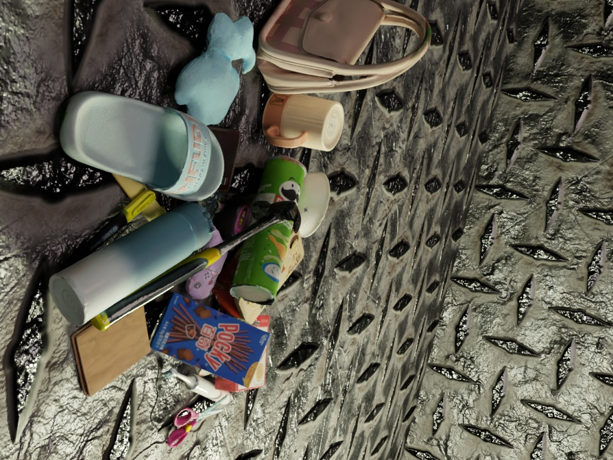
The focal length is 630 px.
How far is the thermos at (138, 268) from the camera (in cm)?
75.1
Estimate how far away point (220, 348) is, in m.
0.953
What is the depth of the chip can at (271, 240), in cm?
97.8
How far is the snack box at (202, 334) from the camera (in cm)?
90.3
